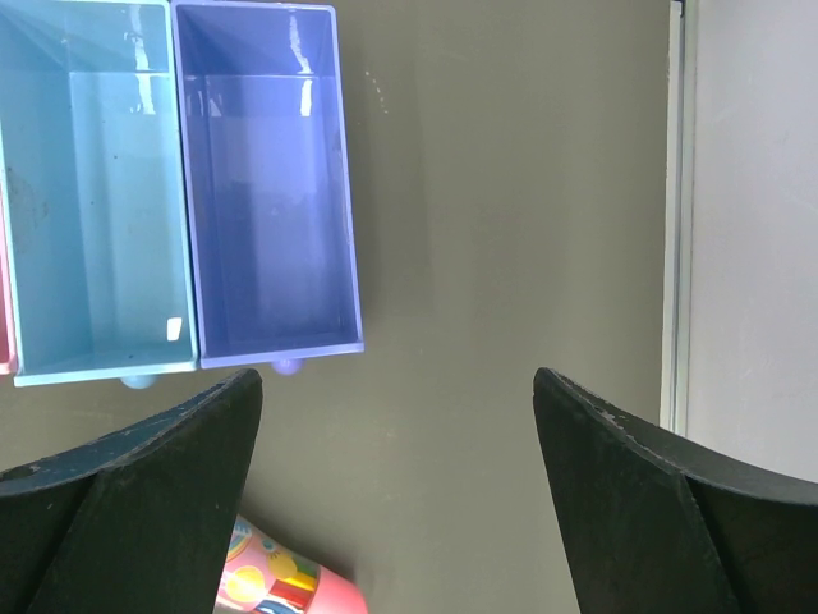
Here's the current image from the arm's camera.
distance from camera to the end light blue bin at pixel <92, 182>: 28.1 centimetres
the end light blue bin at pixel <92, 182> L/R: left
